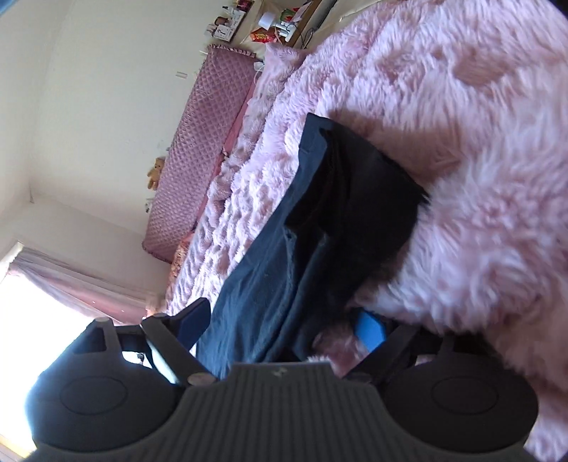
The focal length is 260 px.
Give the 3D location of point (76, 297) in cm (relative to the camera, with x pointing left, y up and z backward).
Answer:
(172.3, -49.7, -170.0)

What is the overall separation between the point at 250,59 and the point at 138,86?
106.5 centimetres

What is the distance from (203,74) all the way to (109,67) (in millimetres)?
1009

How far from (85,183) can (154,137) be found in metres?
0.97

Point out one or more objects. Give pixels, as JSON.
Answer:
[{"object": "loose layers", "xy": [269, 284]}]

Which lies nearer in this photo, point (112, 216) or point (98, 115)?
point (98, 115)

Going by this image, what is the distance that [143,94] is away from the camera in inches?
73.55

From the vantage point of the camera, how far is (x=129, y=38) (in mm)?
1521

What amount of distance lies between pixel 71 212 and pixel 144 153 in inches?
45.31

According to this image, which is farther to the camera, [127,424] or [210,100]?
[210,100]

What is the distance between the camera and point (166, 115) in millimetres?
2020

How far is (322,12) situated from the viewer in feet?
3.06

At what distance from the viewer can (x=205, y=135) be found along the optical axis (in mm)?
1906

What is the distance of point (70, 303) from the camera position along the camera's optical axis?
1.65 metres

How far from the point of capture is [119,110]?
1.90 meters

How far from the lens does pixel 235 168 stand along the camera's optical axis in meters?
0.82

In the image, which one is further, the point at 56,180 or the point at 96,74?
the point at 56,180

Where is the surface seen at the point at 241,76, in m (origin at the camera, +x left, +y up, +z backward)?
(0.292, 1.169, -1.660)
